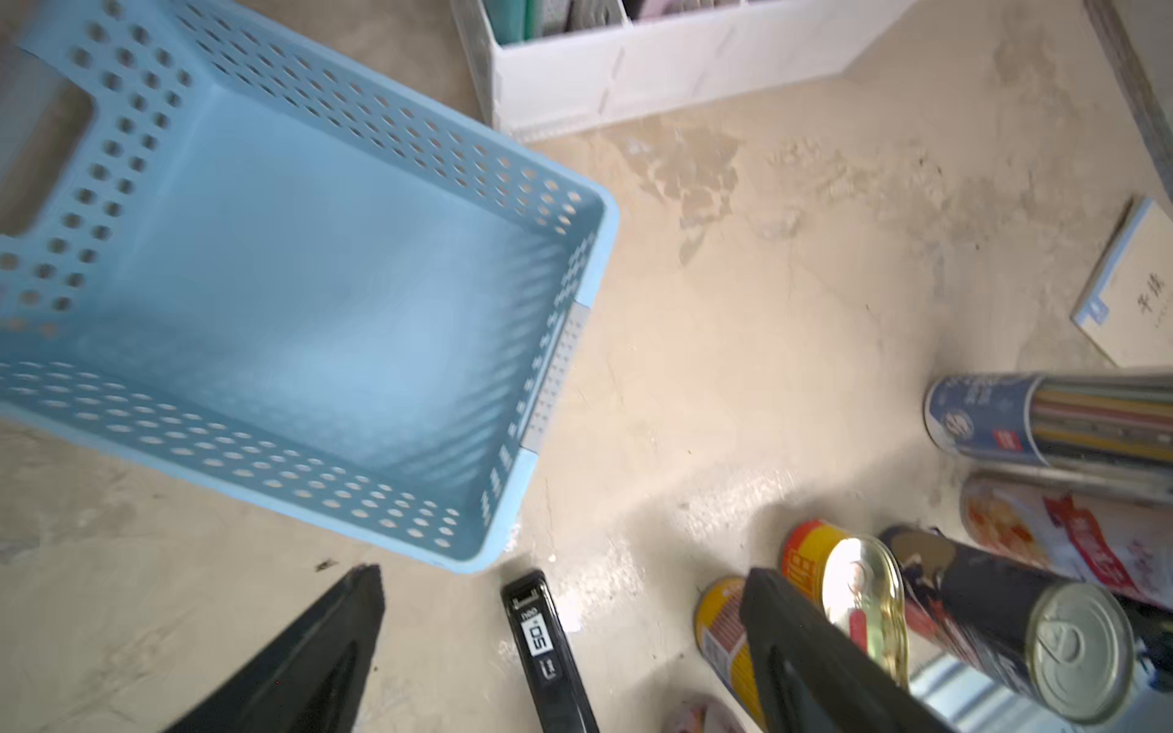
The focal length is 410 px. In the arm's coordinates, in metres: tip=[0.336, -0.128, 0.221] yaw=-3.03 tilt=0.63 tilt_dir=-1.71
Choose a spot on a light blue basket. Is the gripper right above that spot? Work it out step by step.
Light blue basket: pixel (303, 273)
Spot straight below the gripper: (528, 494)
Gap right in the picture ~ -0.149 m
Gap up in the picture ~ 0.130 m
Picture right, in the arm's axes = (cos(yaw), sin(yaw)) = (cos(-3.03), sin(-3.03)) = (-0.994, -0.111)
Picture up, in the arm's axes = (-sin(yaw), cos(yaw)) = (0.111, -0.994)
Move = gap right * picture right + gap up * picture up = -0.149 * (-0.994, -0.111) + 0.130 * (0.111, -0.994) = (0.163, -0.113) m
New position = tip + move = (0.336, -0.128) + (0.163, -0.113) = (0.499, -0.241) m
Distance to move = sqrt(0.163**2 + (-0.113)**2) = 0.198 m
Lined up (within 0.02 m)? 0.198 >= 0.02, so no
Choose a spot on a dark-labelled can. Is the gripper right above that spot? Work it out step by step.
Dark-labelled can: pixel (1040, 630)
Spot straight below the gripper: (528, 494)
Gap right in the picture ~ 0.294 m
Gap up in the picture ~ -0.077 m
Picture right, in the arm's axes = (cos(yaw), sin(yaw)) = (cos(-3.03), sin(-3.03)) = (-0.994, -0.111)
Picture up, in the arm's axes = (-sin(yaw), cos(yaw)) = (0.111, -0.994)
Move = gap right * picture right + gap up * picture up = 0.294 * (-0.994, -0.111) + (-0.077) * (0.111, -0.994) = (-0.301, 0.044) m
New position = tip + move = (0.336, -0.128) + (-0.301, 0.044) = (0.035, -0.084) m
Distance to move = sqrt((-0.301)**2 + 0.044**2) = 0.304 m
Lined up (within 0.02 m)? 0.304 >= 0.02, so no
